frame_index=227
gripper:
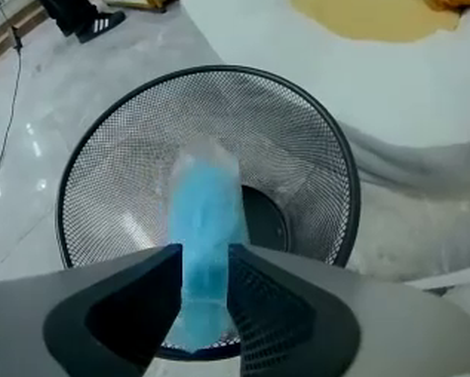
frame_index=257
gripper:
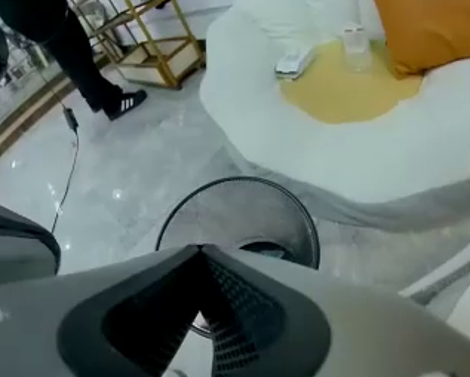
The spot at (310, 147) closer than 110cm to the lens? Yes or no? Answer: Yes
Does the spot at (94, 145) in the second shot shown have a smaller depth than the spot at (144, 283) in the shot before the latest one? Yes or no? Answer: No
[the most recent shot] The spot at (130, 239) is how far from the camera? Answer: About 67.9cm
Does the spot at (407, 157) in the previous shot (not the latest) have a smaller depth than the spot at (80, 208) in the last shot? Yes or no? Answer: Yes
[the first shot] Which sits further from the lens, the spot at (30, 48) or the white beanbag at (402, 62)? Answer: The spot at (30, 48)
